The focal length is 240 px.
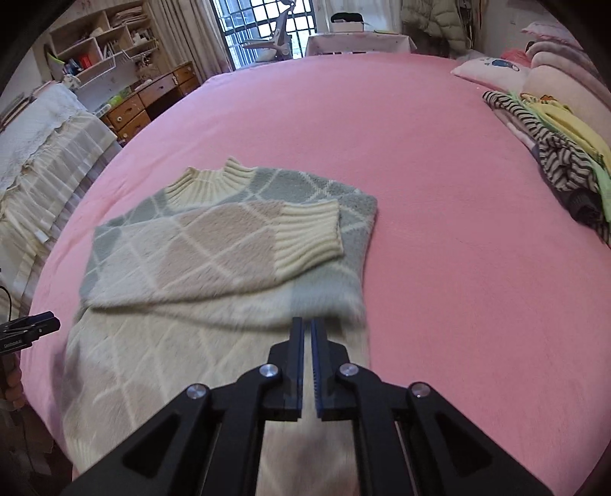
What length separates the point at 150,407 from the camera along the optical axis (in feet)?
0.533

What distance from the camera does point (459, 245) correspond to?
0.215 metres

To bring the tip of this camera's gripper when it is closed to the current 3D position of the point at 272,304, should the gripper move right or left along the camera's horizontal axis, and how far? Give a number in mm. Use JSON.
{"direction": "left", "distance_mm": 31}

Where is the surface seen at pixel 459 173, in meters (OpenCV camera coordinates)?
(0.228, -0.132, 0.274)

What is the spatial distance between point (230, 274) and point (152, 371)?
137 millimetres

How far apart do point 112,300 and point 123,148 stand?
0.715 metres

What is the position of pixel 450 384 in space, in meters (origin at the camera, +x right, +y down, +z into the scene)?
(0.120, 0.101, 0.148)

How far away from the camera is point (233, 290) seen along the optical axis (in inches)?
8.32

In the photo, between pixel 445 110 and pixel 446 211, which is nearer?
pixel 446 211

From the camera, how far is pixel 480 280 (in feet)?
0.623

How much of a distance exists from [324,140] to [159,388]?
1.353ft

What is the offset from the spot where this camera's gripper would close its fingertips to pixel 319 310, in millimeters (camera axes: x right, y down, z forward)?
(9, 1, 50)

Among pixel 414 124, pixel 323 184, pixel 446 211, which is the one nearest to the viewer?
pixel 446 211

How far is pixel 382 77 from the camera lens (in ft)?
1.780

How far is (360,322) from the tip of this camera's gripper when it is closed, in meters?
0.061

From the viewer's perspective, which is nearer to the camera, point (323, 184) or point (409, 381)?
point (409, 381)

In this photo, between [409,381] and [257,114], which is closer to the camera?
[409,381]

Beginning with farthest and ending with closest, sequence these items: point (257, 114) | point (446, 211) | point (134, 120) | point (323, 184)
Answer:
1. point (134, 120)
2. point (257, 114)
3. point (323, 184)
4. point (446, 211)

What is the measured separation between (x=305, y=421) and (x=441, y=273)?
181mm

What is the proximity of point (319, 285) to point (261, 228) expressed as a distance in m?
0.093

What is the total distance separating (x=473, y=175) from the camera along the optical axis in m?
0.270

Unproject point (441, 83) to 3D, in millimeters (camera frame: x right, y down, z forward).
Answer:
(446, -593, 502)

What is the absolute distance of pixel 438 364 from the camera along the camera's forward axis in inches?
6.27

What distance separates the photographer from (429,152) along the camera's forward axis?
305 mm

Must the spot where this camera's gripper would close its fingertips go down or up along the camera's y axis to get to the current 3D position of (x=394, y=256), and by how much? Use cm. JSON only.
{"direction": "up", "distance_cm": 4.3}

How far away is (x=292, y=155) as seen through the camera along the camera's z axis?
338 mm

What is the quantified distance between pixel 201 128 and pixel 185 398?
2.054 feet
